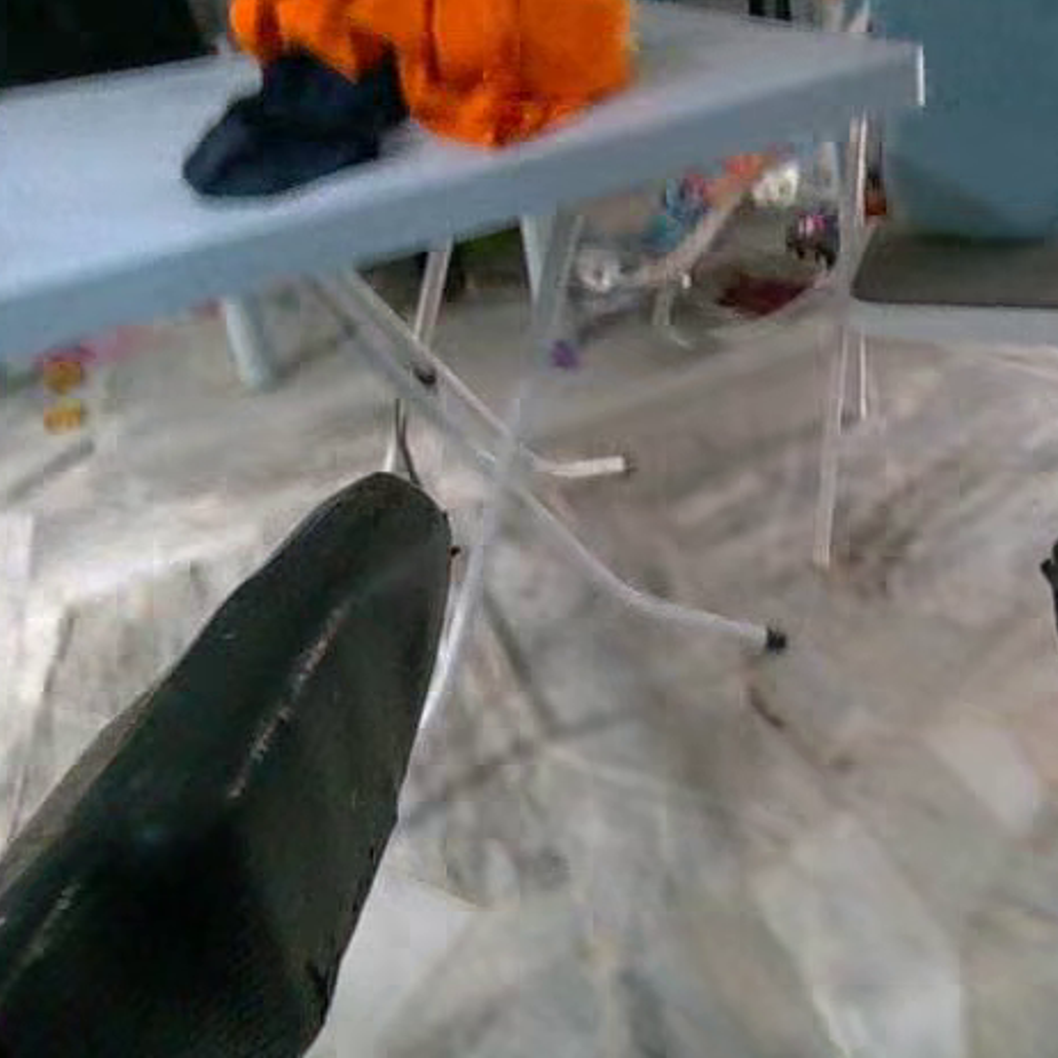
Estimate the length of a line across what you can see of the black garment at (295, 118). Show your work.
Physical size ≈ 17.2 cm
Opposite edges: (188, 159), (396, 81)
Size in the image = √((396 - 188)² + (159 - 81)²) = 222 px
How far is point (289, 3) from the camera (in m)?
0.73
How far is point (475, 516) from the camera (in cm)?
152.0
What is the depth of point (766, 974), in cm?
90.1
